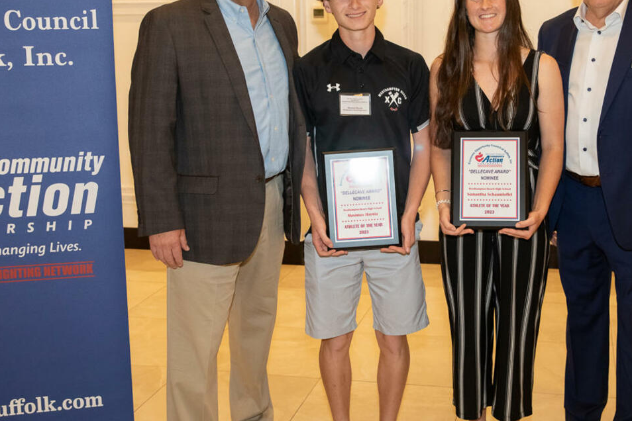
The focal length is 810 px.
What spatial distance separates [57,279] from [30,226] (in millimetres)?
216

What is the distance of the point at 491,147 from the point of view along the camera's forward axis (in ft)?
8.75

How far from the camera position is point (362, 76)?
2.72 meters

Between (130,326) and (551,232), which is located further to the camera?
(130,326)

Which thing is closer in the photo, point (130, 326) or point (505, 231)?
point (505, 231)

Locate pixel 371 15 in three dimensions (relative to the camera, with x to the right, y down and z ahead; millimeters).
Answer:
(187, -659, 2690)

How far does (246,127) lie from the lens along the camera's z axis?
2759 mm

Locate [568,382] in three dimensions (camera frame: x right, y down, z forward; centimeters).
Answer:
(101, 69, 322)

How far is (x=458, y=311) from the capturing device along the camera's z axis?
9.34 feet

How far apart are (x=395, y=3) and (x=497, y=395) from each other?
347 centimetres

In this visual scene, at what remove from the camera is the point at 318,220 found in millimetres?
2809

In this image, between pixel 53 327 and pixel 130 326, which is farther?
pixel 130 326

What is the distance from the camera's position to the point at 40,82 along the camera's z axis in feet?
9.39

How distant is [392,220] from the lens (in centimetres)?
277

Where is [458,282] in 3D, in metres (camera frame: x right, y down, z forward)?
(0.50, 0.25, 2.82)

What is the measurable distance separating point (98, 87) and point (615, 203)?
188cm

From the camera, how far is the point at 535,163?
9.07 feet

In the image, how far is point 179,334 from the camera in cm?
291

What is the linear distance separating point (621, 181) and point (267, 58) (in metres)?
1.32

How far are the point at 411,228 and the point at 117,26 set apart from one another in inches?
166

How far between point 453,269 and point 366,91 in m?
0.70
